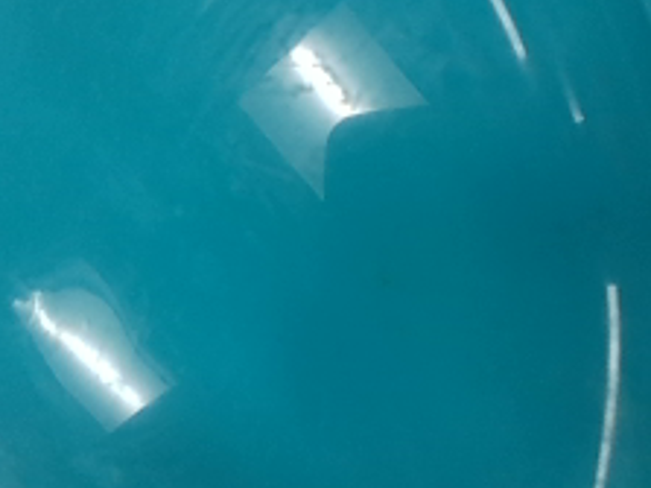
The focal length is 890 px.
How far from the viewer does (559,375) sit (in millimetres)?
90

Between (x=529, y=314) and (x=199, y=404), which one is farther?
(x=199, y=404)

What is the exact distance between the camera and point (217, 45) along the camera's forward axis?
9.9cm

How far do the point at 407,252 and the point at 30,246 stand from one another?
0.167 ft

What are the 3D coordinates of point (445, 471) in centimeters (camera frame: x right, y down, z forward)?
(1.3, 2.5, 9.8)

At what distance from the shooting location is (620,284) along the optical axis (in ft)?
0.277

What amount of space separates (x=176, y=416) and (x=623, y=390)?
55mm

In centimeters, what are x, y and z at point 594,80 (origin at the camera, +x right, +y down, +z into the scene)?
(2.4, -1.5, 8.0)

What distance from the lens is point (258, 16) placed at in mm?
97

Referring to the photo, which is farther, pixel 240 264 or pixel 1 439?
pixel 1 439

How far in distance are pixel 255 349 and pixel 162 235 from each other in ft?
0.058

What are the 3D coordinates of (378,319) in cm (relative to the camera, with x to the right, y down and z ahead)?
(0.6, 0.8, 9.8)

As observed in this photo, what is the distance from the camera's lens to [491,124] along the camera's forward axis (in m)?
0.088

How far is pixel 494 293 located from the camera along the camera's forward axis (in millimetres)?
91

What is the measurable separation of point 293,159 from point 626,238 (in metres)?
0.037

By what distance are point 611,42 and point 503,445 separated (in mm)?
43

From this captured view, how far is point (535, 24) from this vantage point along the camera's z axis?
83 mm

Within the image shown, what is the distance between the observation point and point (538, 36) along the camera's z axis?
0.274 ft

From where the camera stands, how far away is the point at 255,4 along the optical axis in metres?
0.097

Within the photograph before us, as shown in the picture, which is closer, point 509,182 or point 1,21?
point 509,182
